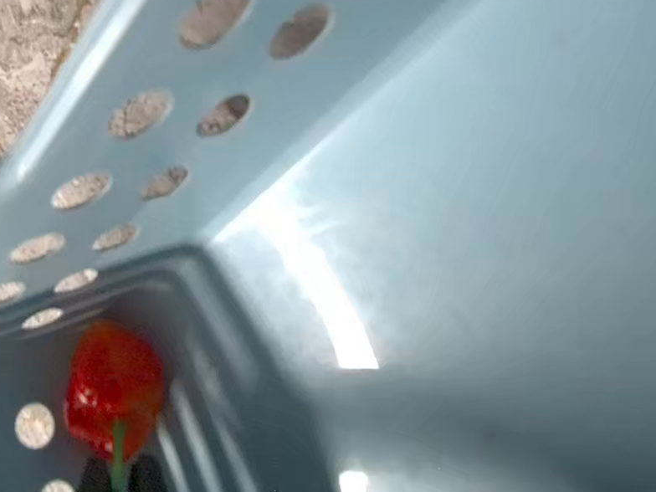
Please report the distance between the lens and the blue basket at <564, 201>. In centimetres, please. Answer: approx. 7.8 cm
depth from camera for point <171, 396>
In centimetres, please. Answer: approx. 10.6 cm
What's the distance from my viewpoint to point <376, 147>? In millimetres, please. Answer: approx. 85 mm
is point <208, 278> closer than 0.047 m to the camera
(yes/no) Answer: no
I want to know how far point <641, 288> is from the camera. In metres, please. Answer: approx. 0.078 m
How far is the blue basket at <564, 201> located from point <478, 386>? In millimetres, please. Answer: approx. 26 mm
